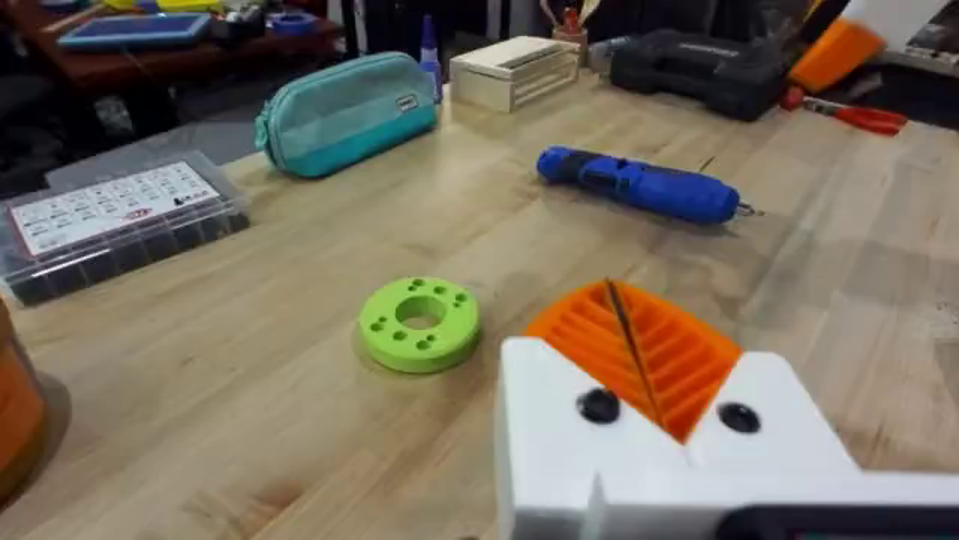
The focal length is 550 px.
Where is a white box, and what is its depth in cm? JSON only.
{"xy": [514, 68], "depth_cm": 76.1}
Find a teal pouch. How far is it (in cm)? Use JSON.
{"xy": [343, 111], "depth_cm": 62.1}
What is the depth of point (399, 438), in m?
0.341
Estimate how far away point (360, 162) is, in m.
0.645
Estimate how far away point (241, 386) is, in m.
0.372
